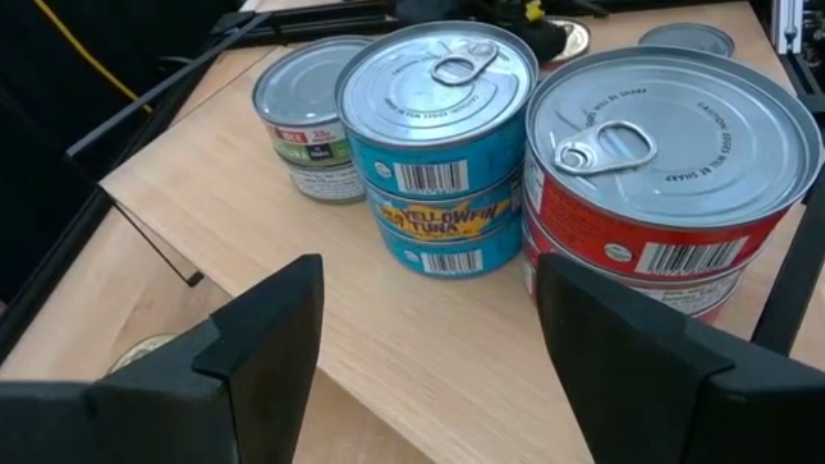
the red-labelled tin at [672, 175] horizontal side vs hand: right
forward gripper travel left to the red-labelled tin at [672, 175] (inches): 2
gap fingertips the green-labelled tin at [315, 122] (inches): 6
